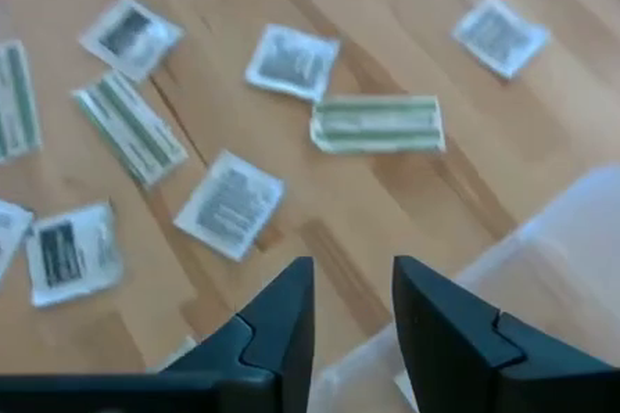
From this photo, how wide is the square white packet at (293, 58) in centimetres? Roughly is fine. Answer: 6 centimetres, roughly.
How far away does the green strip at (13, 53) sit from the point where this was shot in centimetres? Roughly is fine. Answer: Estimated at 32 centimetres.
